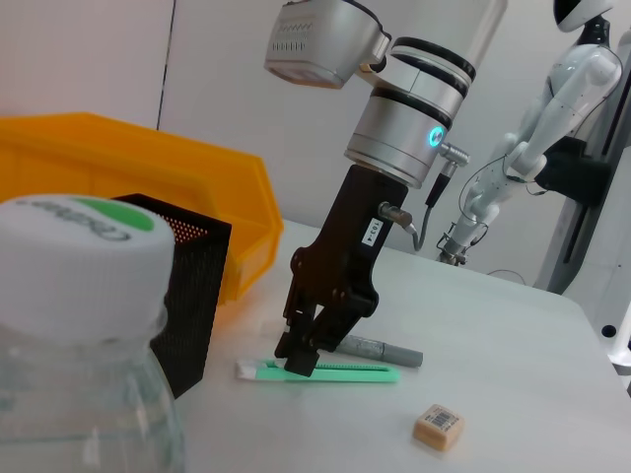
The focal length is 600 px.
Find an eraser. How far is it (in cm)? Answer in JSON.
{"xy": [439, 428], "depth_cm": 37.8}
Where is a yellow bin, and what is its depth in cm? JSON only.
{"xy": [73, 153], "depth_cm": 43.9}
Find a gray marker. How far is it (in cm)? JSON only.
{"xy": [376, 350], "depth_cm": 47.4}
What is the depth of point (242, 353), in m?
0.443
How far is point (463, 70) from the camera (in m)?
0.363
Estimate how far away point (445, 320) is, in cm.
59.0
